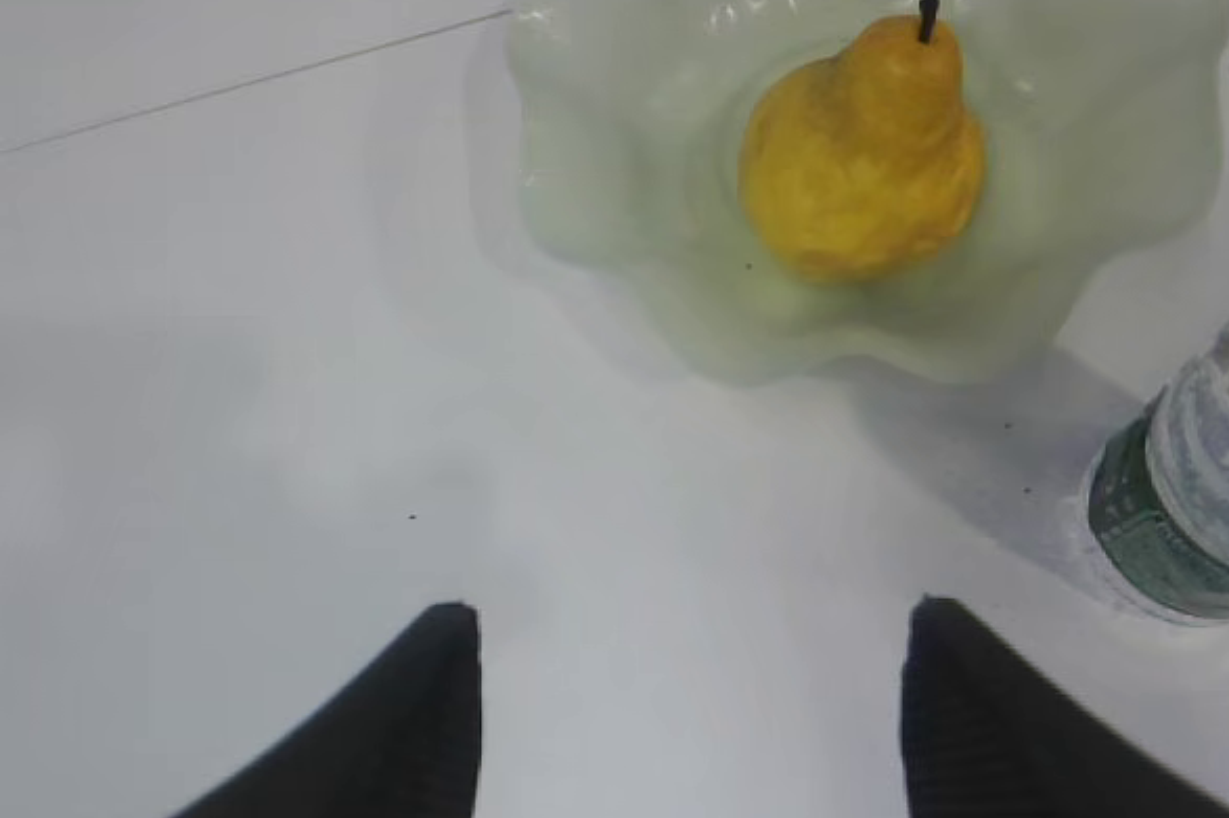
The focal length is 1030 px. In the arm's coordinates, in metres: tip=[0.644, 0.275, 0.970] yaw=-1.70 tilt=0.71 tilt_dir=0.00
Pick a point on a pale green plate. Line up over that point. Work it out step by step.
Pale green plate: at (650, 40)
Going straight down, the gripper lands at: (754, 729)
Offset right in the image ≈ -0.032 m
Offset up in the image ≈ 0.232 m
Image right, in the arm's axes = (cos(yaw), sin(yaw)) = (cos(-1.70), sin(-1.70)) = (-0.129, -0.992)
Image up, in the arm's axes = (-sin(yaw), cos(yaw)) = (0.992, -0.129)
Move = offset right × image right + offset up × image up = -0.032 × (-0.129, -0.992) + 0.232 × (0.992, -0.129) = (0.234, 0.002) m
Target = tip + move = (0.644, 0.275) + (0.234, 0.002) = (0.878, 0.277) m
Distance to move = √(0.234² + 0.002²) = 0.234 m
Already lined up (within 0.02 m)? 0.234 ≥ 0.02, so no
